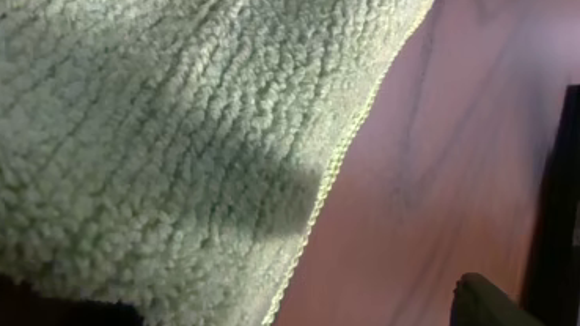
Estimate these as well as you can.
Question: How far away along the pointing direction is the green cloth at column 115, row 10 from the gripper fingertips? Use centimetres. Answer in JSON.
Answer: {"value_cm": 1.3}

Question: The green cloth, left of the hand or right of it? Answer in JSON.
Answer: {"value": "left"}

